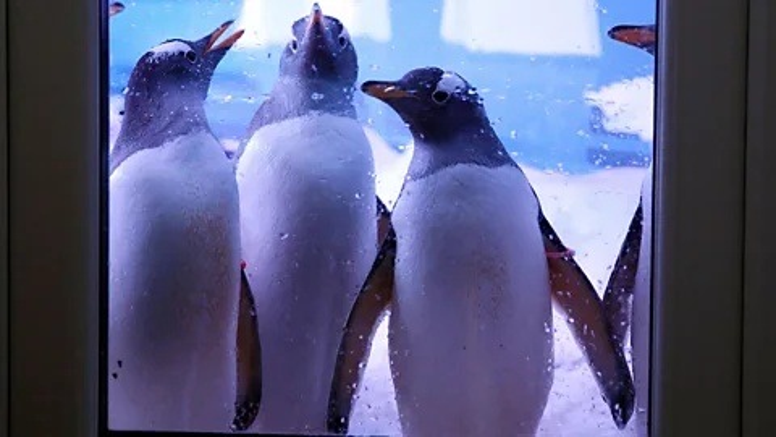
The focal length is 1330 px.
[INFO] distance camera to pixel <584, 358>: 5.3 feet
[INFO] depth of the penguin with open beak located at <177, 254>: 5.4 feet
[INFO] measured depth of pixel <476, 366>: 5.3 feet
